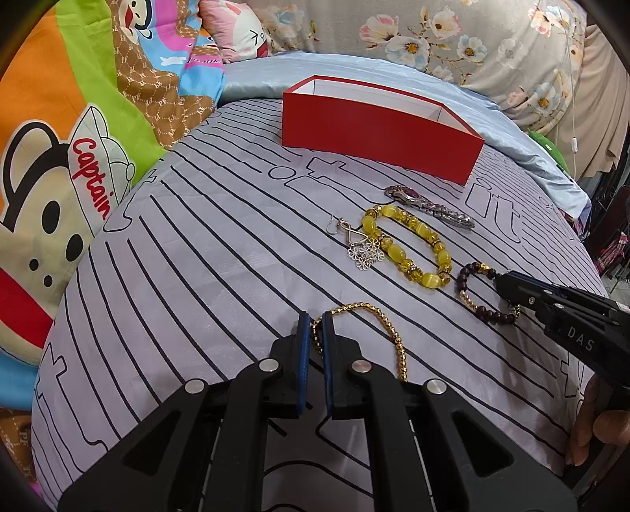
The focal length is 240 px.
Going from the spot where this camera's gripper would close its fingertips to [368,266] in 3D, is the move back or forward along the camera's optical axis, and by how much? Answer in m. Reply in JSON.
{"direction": "forward", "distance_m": 0.027}

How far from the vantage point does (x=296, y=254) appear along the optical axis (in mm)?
158

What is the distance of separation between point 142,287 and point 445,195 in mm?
281

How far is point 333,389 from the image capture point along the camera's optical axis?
7.0 cm

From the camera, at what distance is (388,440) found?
45 millimetres

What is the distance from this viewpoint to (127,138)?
0.180 meters

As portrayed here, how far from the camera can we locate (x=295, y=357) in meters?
0.084

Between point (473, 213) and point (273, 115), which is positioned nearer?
point (473, 213)

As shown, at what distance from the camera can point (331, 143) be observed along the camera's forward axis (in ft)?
0.806

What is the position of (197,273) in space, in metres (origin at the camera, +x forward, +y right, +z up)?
(0.139, -0.074, -0.011)

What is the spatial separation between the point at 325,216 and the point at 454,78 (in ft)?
4.363

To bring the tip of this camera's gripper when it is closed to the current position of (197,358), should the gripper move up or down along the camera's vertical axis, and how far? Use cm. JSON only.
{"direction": "down", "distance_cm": 1.8}

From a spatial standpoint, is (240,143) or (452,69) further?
(452,69)

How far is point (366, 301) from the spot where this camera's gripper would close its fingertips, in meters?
0.033

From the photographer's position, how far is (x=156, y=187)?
0.188 meters

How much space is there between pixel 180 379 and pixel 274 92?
46.8cm

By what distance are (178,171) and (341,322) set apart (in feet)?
0.693

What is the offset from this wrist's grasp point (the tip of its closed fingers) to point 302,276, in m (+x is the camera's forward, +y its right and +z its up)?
(0.018, -0.008, 0.022)

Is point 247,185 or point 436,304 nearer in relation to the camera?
point 436,304

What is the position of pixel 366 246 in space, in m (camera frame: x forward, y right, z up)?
(0.168, 0.036, 0.007)

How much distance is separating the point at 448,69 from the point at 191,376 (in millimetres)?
1449

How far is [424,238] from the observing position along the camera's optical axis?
0.181 metres

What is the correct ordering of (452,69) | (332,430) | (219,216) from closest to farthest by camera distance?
1. (332,430)
2. (219,216)
3. (452,69)

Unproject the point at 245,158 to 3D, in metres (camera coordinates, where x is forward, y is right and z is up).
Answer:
(0.231, -0.073, 0.102)

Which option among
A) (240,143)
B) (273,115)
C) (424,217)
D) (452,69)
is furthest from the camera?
(452,69)

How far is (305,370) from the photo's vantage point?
0.262 feet

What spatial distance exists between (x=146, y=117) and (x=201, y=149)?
0.154 meters
